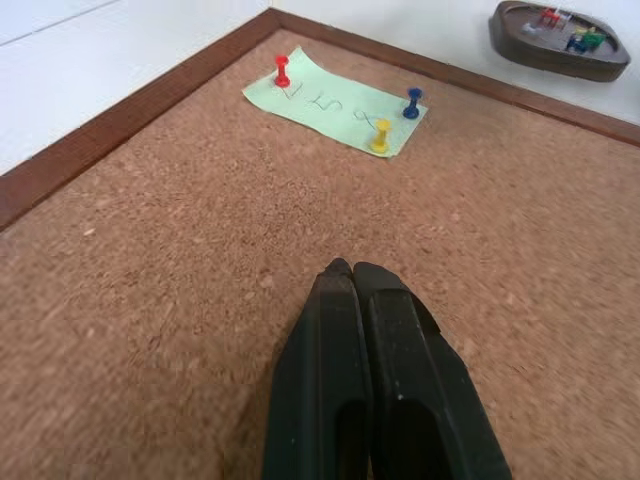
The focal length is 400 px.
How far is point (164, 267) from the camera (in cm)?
11.6
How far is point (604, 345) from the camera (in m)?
0.117
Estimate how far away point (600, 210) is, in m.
0.159
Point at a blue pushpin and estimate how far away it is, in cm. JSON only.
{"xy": [410, 112], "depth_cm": 18.3}
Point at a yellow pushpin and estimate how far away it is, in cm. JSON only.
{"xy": [378, 145], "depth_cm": 16.6}
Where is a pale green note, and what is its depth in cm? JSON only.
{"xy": [341, 107], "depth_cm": 18.2}
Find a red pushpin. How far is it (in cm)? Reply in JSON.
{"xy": [283, 82], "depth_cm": 18.9}
